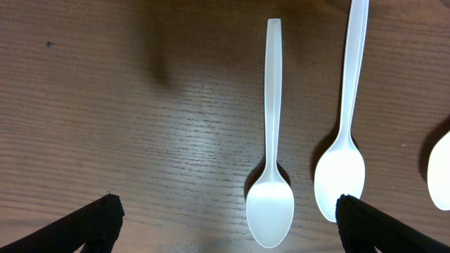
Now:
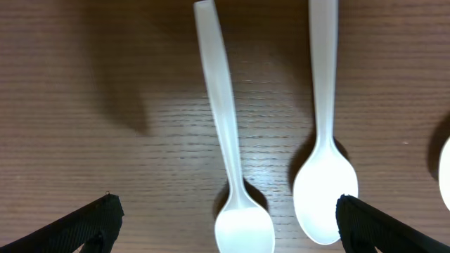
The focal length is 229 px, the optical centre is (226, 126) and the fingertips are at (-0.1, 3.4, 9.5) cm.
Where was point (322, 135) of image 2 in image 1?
[342, 131]
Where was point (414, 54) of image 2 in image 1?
[415, 77]
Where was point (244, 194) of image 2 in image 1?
[276, 172]
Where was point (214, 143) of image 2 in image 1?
[258, 125]
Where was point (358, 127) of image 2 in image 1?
[369, 128]
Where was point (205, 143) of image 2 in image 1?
[249, 125]
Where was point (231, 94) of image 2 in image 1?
[281, 90]
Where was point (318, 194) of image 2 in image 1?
[333, 180]
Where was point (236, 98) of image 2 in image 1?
[283, 93]
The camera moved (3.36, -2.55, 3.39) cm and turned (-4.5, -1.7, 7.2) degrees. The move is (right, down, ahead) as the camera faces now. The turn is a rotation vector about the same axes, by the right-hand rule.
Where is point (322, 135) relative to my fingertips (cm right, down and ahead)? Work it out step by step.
In image 1: (342, 131)
Lens distortion: small
Without the rotation = (342, 131) rotated by (4.5, 1.7, -7.2) degrees = (350, 98)
Parallax in y = 98 - 135 = -37 px
Pixels from centre = 98 - 126 = -28 px
Depth = (focal length * move down - pixels from centre * move ahead) / parallax = (229 * (-2.55) - (-28) * 3.39) / (-37) = (-583.95 - (-94.92)) / (-37) = -489.03 / (-37) = 13.2 cm
Right of the camera = (x - centre x) * depth / focal length = (322 - 226) * 13.2 / 229 = 5.5 cm
Down from the camera = (y - centre y) * depth / focal length = (135 - 126) * 13.2 / 229 = 0.5 cm
From the fingertips = (right, down, depth) - fingertips = (5.5, 0.5, 13.2) - (-0.1, 3.4, 9.5) = (5.6, -2.9, 3.7) cm
If I closed now, would that point be between the fingertips? no
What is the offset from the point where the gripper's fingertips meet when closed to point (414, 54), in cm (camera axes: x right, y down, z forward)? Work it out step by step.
In image 1: (415, 77)
Lens distortion: small
Without the rotation = (415, 77) rotated by (4.5, 1.7, -7.2) degrees = (422, 31)
Parallax in y = 31 - 54 = -23 px
Pixels from centre = 31 - 126 = -95 px
Depth = (focal length * move down - pixels from centre * move ahead) / parallax = (229 * (-2.55) - (-95) * 3.39) / (-23) = (-583.95 - (-322.05)) / (-23) = -261.9 / (-23) = 11.4 cm
Right of the camera: about 9.5 cm
Down from the camera: about -3.7 cm
From the fingertips = (right, down, depth) - fingertips = (9.5, -3.7, 11.4) - (-0.1, 3.4, 9.5) = (9.6, -7.1, 1.9) cm
If I closed now, would that point be between the fingertips? no
